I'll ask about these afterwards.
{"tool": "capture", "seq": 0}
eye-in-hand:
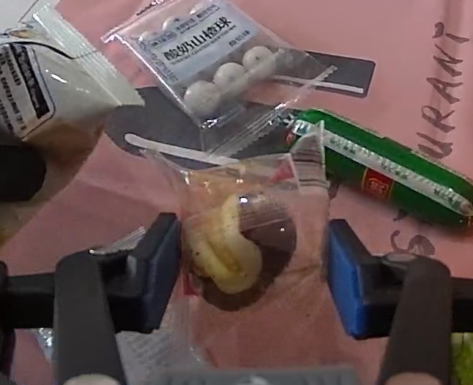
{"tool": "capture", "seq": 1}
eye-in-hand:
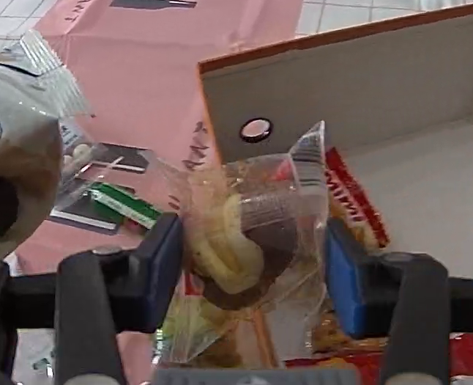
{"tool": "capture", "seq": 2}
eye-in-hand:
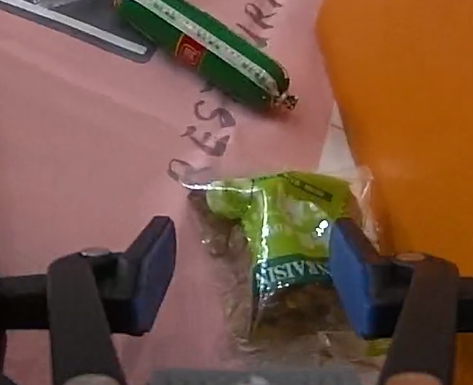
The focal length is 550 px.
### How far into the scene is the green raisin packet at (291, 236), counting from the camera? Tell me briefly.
Somewhere near 16.9 cm.

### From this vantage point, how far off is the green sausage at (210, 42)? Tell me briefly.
21.4 cm.

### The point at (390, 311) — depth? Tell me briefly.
9.4 cm.

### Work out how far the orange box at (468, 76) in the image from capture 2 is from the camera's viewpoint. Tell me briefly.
14.8 cm.

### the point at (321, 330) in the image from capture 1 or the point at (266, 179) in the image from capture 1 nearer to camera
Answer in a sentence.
The point at (266, 179) in the image from capture 1 sits closer.

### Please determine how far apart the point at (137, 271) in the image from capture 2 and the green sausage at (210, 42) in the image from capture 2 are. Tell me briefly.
Roughly 13.5 cm in a straight line.

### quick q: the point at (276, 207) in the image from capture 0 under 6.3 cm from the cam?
No

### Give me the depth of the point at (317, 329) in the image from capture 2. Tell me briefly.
Somewhere near 16.4 cm.

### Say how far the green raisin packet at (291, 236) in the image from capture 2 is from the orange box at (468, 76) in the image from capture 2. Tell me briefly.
About 7.2 cm apart.

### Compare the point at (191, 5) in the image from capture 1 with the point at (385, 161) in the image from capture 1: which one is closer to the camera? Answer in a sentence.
The point at (385, 161) in the image from capture 1 is closer to the camera.

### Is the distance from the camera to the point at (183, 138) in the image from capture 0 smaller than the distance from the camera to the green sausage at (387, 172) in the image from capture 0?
No

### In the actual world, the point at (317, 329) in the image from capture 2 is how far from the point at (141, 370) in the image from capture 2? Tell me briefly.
Close to 5.7 cm.

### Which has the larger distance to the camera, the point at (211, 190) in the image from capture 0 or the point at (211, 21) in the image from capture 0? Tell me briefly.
The point at (211, 21) in the image from capture 0.

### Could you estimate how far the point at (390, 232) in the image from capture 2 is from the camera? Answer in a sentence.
That's 20.0 cm.

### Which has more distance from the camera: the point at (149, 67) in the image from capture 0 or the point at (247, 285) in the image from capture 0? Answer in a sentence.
The point at (149, 67) in the image from capture 0, it's more distant.

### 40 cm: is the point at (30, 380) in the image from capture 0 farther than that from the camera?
No

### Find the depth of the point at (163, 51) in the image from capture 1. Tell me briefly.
Roughly 51.1 cm from the viewpoint.

